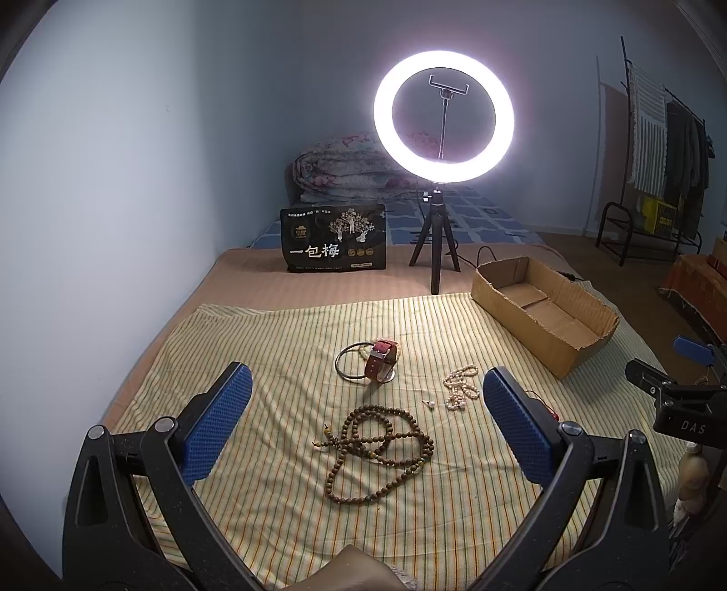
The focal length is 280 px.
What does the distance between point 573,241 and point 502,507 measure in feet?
7.097

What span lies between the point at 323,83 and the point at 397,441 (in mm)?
1622

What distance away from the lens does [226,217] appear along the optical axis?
0.736 m

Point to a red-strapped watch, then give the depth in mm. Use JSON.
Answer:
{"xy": [381, 359], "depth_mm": 334}

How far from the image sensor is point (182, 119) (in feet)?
1.503

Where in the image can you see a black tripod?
(442,114)

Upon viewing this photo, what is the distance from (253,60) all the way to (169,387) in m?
1.084

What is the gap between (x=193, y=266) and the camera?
585 mm

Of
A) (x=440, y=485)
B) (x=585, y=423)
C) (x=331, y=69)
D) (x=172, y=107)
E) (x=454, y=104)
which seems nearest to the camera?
(x=440, y=485)

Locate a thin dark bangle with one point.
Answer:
[352, 361]

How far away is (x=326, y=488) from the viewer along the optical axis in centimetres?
23.2

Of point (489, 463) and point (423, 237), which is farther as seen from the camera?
point (423, 237)

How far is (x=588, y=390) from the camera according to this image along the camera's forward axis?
0.293 metres

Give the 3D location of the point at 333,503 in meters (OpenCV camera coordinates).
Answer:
(-0.031, 0.217, 0.219)

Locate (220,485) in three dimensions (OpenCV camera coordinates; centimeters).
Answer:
(-15.9, 22.0, 22.1)

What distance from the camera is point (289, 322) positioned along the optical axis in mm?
476

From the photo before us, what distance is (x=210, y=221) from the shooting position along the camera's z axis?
65.3 centimetres

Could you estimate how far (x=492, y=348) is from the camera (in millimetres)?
395

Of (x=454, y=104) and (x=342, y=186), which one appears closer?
(x=342, y=186)

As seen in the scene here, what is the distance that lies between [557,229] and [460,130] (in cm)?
111.0

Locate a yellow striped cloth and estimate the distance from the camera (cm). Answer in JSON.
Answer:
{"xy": [272, 344], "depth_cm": 42.7}
